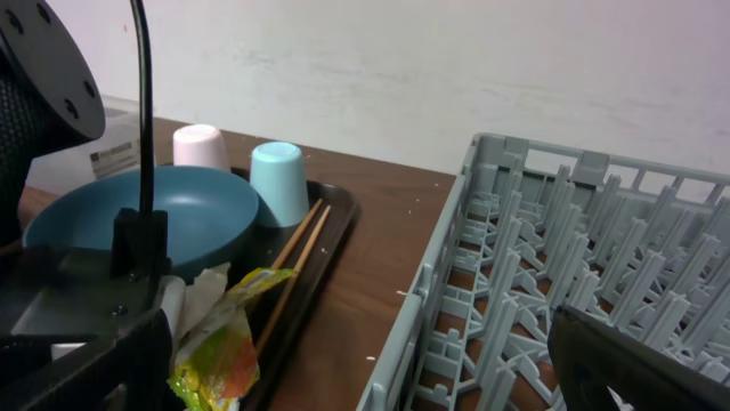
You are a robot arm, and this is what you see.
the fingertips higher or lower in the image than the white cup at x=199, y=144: Lower
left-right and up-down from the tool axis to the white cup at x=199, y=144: Left: 19.7 cm and down: 4.7 cm
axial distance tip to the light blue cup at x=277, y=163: 30.9 cm
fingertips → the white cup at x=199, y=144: 41.0 cm
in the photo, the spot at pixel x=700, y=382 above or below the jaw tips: Below
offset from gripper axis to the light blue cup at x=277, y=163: Left: 9.3 cm and down: 5.5 cm
